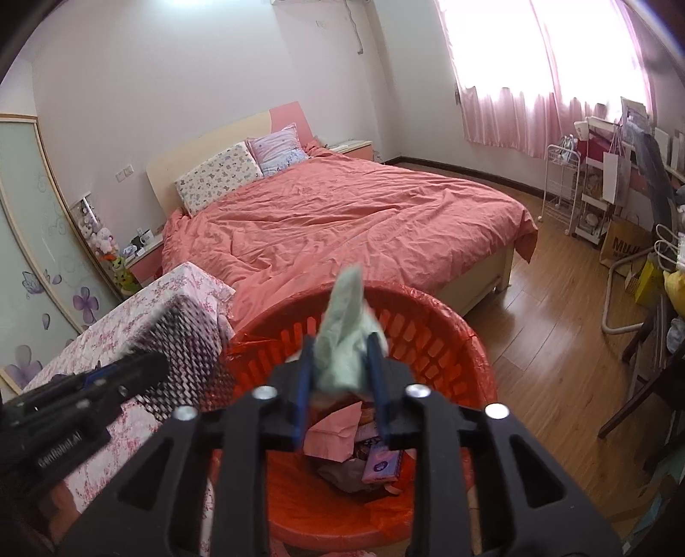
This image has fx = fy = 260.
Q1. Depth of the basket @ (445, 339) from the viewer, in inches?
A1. 9.6

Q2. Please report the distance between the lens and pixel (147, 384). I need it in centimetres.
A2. 10.9

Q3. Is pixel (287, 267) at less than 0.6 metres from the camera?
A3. No.

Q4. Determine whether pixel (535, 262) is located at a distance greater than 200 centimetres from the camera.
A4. No.

